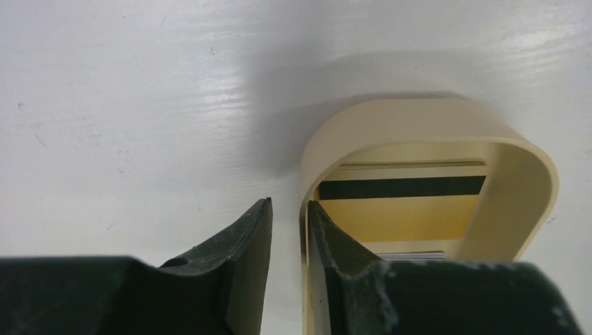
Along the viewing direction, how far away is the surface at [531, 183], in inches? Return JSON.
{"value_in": 4.9}
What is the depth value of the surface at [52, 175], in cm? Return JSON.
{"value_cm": 16.4}
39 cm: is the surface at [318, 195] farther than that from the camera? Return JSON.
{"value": false}
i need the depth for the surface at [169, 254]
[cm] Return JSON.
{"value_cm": 20.4}
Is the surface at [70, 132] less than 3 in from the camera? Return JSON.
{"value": false}
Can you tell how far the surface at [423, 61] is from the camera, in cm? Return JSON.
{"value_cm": 12.9}
